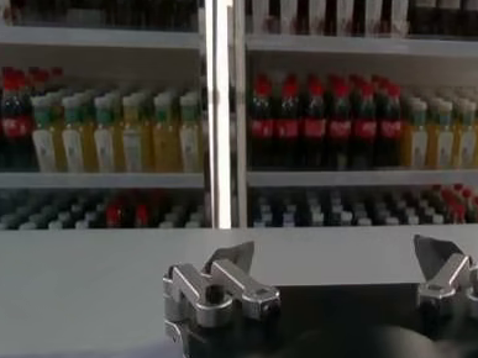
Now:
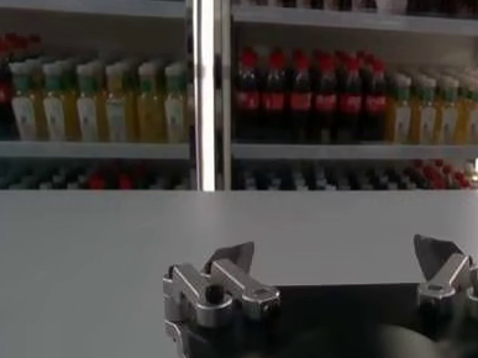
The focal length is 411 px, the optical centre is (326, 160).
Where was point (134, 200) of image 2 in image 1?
[143, 239]
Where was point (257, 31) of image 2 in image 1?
[271, 59]
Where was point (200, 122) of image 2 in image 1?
[215, 150]
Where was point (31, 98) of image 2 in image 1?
[51, 130]
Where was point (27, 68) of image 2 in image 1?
[47, 101]
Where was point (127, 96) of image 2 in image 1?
[143, 127]
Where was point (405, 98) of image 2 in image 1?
[421, 122]
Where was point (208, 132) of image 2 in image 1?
[223, 160]
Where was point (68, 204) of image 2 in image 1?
[77, 243]
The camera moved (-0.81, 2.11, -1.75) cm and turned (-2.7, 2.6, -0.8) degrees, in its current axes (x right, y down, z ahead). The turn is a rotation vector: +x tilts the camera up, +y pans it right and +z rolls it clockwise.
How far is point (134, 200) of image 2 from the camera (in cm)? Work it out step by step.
In image 1: (143, 239)
Lens distortion: small
Without the rotation = (143, 239) rotated by (2.7, -2.6, 0.8) degrees = (121, 218)
Disparity in y = 218 - 200 = 18 px
Pixels from centre = 218 - 160 = 58 px
Depth = (focal length × move down - pixels from centre × move ahead) / disparity = (411 × 2.11 - 58 × (-1.75)) / 18 = (867.21 - (-101.5)) / 18 = 968.71 / 18 = 53.8 cm
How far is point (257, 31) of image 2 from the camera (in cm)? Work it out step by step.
In image 1: (271, 59)
Lens distortion: small
Without the rotation = (271, 59) rotated by (2.7, -2.6, 0.8) degrees = (253, 36)
Disparity in y = 36 - 31 = 5 px, too small to triangulate
Depth by eye ≈ 136.9 cm
